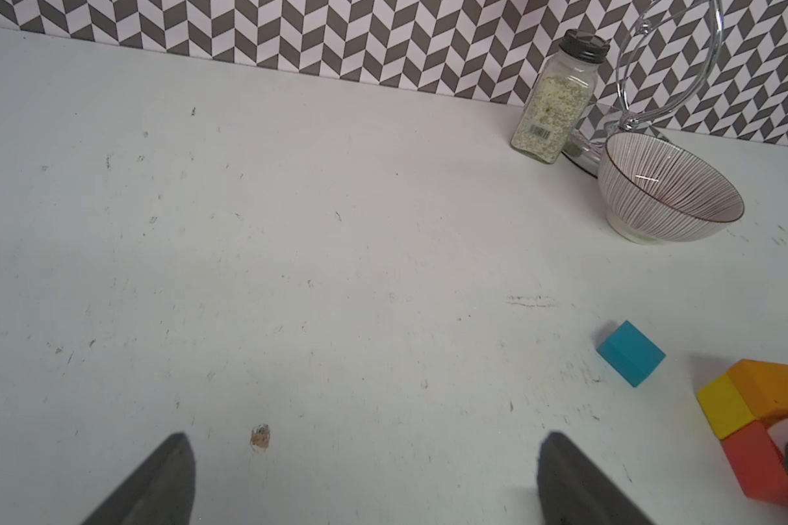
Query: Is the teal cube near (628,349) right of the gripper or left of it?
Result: right
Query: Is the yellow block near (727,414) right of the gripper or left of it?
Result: right
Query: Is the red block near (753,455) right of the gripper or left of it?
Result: right
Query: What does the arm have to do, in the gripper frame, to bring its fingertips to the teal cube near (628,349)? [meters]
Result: right: 0.178 m, then down: 0.118 m, then forward: 0.155 m
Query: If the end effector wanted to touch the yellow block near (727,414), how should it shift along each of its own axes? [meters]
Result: right: 0.225 m, then down: 0.135 m, then forward: 0.120 m
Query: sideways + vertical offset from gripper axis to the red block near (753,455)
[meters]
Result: right: 0.225 m, then down: 0.140 m
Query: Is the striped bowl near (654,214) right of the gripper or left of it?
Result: right
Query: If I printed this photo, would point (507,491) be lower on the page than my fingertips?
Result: yep
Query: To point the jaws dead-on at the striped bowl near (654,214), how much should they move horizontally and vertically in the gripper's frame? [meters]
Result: right: 0.237 m, then down: 0.072 m
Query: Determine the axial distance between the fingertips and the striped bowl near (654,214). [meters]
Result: 0.246 m
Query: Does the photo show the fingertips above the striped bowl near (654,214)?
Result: nope
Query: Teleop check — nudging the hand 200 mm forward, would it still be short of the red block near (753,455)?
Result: nope
